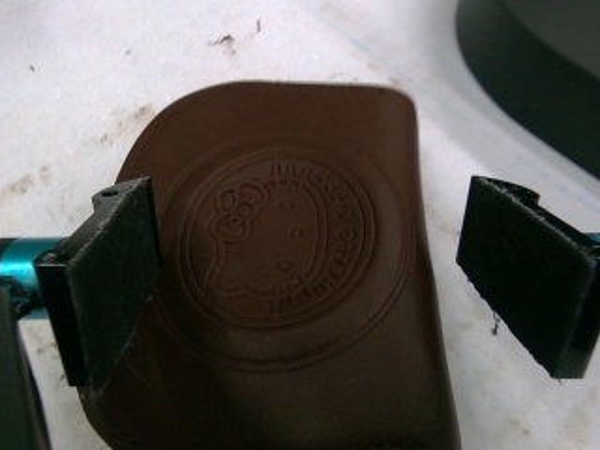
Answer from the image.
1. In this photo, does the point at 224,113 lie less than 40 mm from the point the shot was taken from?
no
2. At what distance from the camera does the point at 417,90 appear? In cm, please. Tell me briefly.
Seen from the camera, the point at 417,90 lies at a depth of 15.8 cm.
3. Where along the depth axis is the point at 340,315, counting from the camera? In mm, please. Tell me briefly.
The point at 340,315 is at a depth of 82 mm.
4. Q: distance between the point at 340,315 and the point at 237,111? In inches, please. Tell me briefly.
The estimated distance from the point at 237,111 to the point at 340,315 is 2.3 in.
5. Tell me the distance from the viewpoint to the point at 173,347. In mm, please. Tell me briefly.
The distance from the camera to the point at 173,347 is 86 mm.
